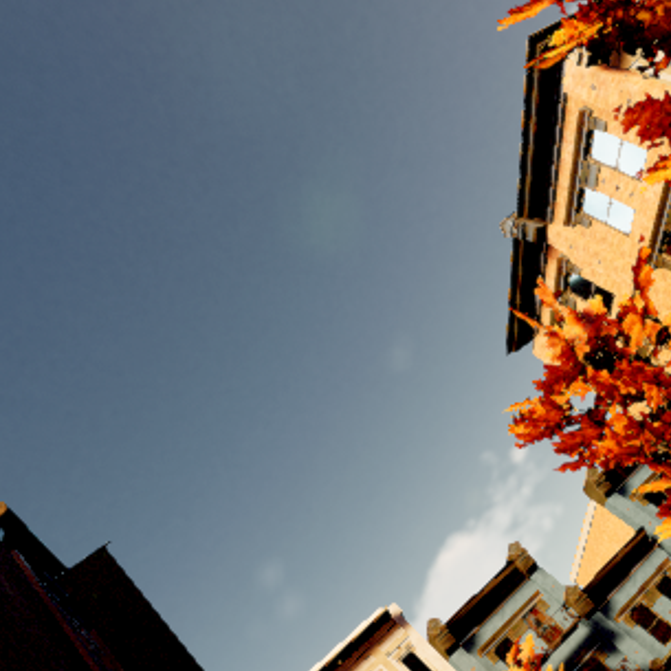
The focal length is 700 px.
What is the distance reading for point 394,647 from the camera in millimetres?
27110

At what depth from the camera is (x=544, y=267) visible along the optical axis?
23.9 metres

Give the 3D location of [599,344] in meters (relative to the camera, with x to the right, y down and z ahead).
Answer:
(6.83, 0.26, 17.49)

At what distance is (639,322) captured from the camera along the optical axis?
16.6 metres

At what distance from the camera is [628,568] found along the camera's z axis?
27603mm

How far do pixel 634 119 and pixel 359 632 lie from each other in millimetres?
23407

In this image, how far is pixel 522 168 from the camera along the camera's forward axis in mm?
21959

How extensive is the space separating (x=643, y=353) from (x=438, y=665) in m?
14.7

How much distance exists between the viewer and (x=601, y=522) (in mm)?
31337

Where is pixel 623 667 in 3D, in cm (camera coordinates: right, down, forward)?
(1064, 1232, 2337)

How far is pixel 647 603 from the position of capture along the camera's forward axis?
26223 millimetres

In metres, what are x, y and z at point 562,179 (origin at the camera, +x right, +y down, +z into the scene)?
(7.03, -4.67, 21.66)

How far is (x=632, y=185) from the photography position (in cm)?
1958

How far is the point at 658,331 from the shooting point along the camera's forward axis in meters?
17.9

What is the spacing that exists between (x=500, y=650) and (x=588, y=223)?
16.7 m
